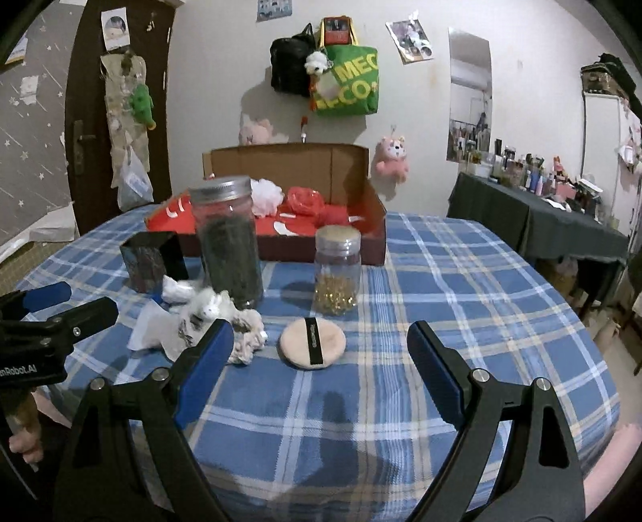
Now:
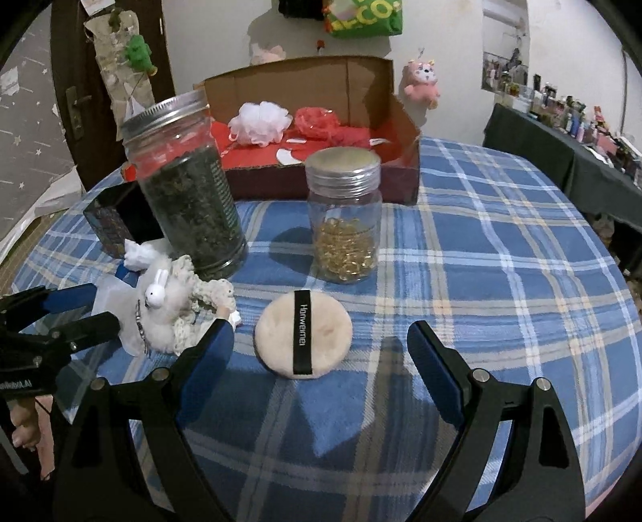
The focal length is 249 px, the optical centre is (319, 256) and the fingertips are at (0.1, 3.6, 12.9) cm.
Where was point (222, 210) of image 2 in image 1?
[254, 262]
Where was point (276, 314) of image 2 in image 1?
[294, 330]
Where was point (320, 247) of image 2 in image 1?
[320, 291]
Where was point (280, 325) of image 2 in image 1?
[298, 336]
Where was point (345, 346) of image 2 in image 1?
[342, 348]
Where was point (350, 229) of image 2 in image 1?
[341, 279]
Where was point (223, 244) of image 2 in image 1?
[250, 287]
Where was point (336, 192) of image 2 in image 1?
[334, 252]
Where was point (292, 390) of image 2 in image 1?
[309, 376]
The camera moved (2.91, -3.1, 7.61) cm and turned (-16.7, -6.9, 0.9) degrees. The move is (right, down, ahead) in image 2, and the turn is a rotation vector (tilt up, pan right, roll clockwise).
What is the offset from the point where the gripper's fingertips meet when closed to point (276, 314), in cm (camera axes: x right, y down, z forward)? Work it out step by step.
In image 1: (294, 330)
Lens distortion: small
With the camera's turn undone = (294, 330) rotated by (16.7, 6.9, -0.9) degrees = (325, 255)
Parallax in y = 255 - 314 = -59 px
Pixels from centre = 255 - 256 = -1 px
Depth = (focal length * move down - pixels from centre * move ahead) / parallax = (249 * (-3.1) - (-1) * 7.61) / (-59) = (-771.9 - (-7.61)) / (-59) = -764.29 / (-59) = 13.0 cm
Right of the camera = (x - centre x) * depth / focal length = (276 - 319) * 13.0 / 249 = -2.2 cm
Down from the camera = (y - centre y) * depth / focal length = (314 - 256) * 13.0 / 249 = 3.0 cm
Offset = (right, down, depth) - fingertips = (-2.2, 3.0, 13.0) - (0.1, 3.6, 12.9) = (-2.3, -0.6, 0.1) cm
Between the fingers? maybe
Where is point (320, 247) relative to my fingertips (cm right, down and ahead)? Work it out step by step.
In image 1: (320, 291)
Lens distortion: small
With the camera's turn undone = (320, 291) rotated by (16.7, 6.9, -0.9) degrees = (350, 218)
Parallax in x = 350 - 320 = 30 px
Pixels from centre = 350 - 319 = 31 px
Depth = (focal length * move right - pixels from centre * move ahead) / parallax = (249 * 2.91 - 31 * 7.61) / 30 = (724.59 - 235.91) / 30 = 488.68 / 30 = 16.3 cm
Right of the camera = (x - centre x) * depth / focal length = (320 - 319) * 16.3 / 249 = 0.1 cm
Down from the camera = (y - centre y) * depth / focal length = (247 - 256) * 16.3 / 249 = -0.6 cm
Offset = (right, down, depth) - fingertips = (0.1, -0.6, 16.3) - (0.1, 3.6, 12.9) = (0.0, -4.2, 3.4) cm
Between the fingers? no
